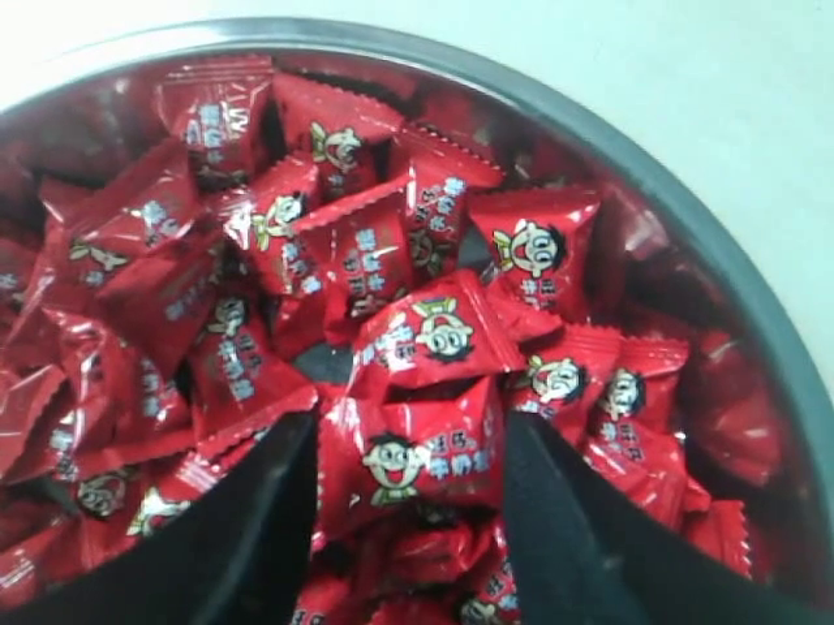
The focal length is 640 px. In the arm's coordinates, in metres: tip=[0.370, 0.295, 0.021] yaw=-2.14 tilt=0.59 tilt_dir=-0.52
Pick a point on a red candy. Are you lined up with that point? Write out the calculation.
Red candy: at (537, 228)
Going straight down, the gripper lands at: (412, 454)
Offset right in the picture: about 0.029 m
Offset up in the picture: about 0.052 m
Picture right, in the arm's axes = (cos(yaw), sin(yaw)) = (cos(-2.14), sin(-2.14)) = (-0.539, -0.842)
Picture up, in the arm's axes = (-sin(yaw), cos(yaw)) = (0.842, -0.539)
Move = offset right * picture right + offset up * picture up = 0.029 * (-0.539, -0.842) + 0.052 * (0.842, -0.539) = (0.028, -0.052) m
Target = tip + move = (0.370, 0.295) + (0.028, -0.052) = (0.398, 0.243) m
Distance to move = sqrt(0.028^2 + (-0.052)^2) = 0.059 m
Lined up (within 0.02 m)? 0.059 >= 0.02, so no
